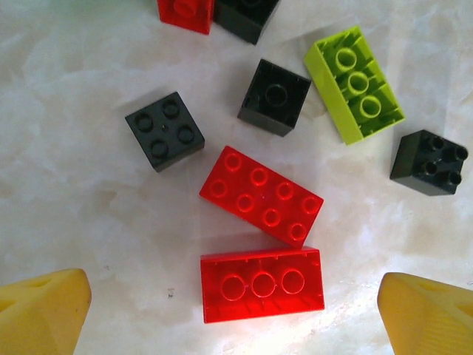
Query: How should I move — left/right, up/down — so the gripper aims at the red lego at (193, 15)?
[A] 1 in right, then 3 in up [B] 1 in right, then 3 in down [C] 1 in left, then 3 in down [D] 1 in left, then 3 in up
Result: D
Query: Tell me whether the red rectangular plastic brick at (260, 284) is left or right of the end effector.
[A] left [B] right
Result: B
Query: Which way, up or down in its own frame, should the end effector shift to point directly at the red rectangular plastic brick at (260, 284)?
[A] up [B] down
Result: B
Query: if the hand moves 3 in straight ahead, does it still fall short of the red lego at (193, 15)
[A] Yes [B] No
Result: A
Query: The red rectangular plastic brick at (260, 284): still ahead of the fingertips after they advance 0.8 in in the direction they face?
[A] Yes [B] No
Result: A
